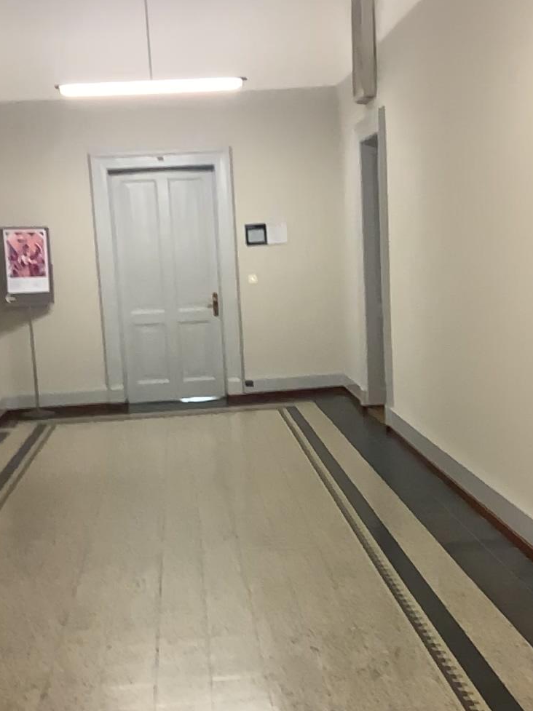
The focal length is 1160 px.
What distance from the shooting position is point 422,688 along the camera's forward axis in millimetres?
3918

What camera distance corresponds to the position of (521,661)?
4.10 metres

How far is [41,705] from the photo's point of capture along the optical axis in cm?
393

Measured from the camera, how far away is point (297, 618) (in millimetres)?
4711

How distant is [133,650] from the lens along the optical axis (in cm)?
441
